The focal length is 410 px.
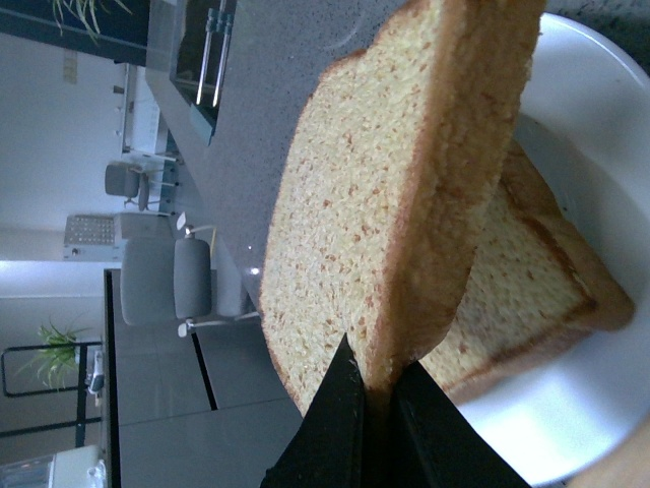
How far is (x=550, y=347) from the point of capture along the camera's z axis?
0.464 ft

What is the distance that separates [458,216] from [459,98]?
0.066ft

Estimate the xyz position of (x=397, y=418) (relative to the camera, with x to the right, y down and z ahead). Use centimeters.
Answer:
(1.3, 3.1, 7.3)

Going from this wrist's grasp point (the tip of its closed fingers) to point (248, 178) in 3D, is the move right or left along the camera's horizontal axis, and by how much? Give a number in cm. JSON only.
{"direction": "left", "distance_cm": 11.0}

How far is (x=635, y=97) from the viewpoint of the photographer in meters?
0.136

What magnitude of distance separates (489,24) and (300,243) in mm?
112

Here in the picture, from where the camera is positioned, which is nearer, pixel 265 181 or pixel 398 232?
pixel 398 232

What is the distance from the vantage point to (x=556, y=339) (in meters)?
0.136

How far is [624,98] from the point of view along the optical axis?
0.455 ft

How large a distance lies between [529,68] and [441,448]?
6.6cm

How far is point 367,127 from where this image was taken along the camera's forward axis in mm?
112

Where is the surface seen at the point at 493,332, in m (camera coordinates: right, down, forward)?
(0.061, 0.030, 0.145)

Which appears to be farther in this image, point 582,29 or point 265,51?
point 265,51

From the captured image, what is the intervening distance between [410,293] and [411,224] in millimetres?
13

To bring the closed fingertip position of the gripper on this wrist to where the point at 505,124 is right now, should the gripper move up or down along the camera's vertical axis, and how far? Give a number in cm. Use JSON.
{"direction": "up", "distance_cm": 4.4}

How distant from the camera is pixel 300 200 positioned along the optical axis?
179 millimetres

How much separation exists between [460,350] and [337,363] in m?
0.091

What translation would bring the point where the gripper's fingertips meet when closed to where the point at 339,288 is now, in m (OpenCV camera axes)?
(-0.004, -0.012, 0.013)

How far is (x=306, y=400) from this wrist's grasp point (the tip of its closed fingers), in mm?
46

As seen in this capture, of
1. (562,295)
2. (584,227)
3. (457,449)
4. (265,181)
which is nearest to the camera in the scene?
(457,449)

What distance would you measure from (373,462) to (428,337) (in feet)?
0.087

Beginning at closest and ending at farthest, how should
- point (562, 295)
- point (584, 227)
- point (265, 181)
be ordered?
point (562, 295), point (584, 227), point (265, 181)

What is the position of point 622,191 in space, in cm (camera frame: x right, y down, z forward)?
(10.2, -2.0, 13.8)

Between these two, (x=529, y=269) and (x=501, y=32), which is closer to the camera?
(x=501, y=32)

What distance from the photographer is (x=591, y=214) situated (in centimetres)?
14.7

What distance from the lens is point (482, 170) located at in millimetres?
71

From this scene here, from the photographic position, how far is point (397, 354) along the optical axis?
7.8 centimetres
